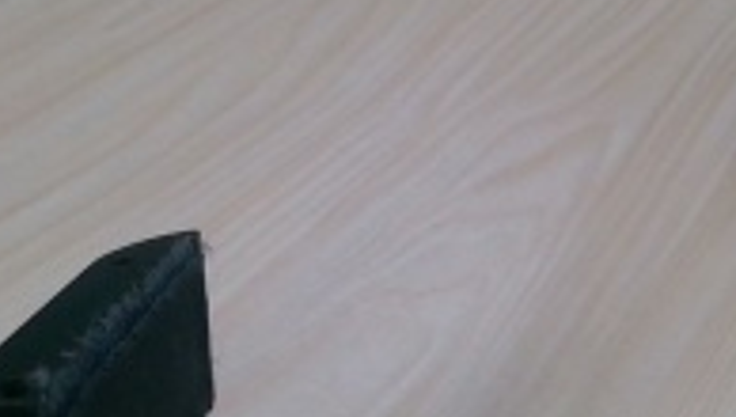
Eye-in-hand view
Hey, which is nearer the camera, the surface at (533, 297) or the surface at (654, 134)?
=> The surface at (533, 297) is the nearer one.
Depth of the surface at (369, 411) from the viewer? Give it in centimetres.
=> The surface at (369, 411) sits about 24.7 cm away.
Straight-line distance, the surface at (423, 259) to the surface at (533, 297)? Give it in centimetres.
=> 4.0 cm
How far does the surface at (460, 316) sit from the surface at (552, 85)? Give it in centimetres.
=> 12.4 cm
